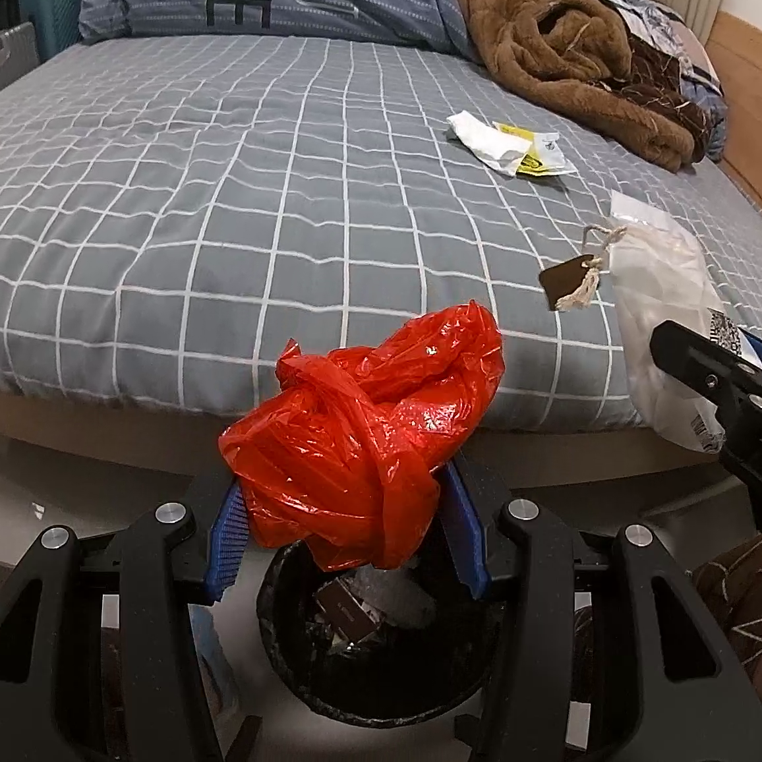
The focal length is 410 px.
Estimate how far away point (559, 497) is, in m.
0.687
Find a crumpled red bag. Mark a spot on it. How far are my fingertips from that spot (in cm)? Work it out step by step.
Where the fingertips would meet: at (344, 445), depth: about 13.1 cm
Crumpled red bag: at (368, 434), depth: about 8.4 cm
Ahead = object depth - fingertip depth = 8.4 - 13.1 = -4.7 cm
Right of the fingertips: about 0.5 cm
Down from the fingertips: about -1.5 cm
Total distance = sqrt(ahead^2 + right^2 + down^2) = sqrt((-4.7)^2 + 0.5^2 + (-1.5)^2) = 5.0 cm
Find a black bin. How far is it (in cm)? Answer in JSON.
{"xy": [283, 645], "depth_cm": 32.4}
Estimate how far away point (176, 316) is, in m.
0.232
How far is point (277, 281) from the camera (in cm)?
24.4
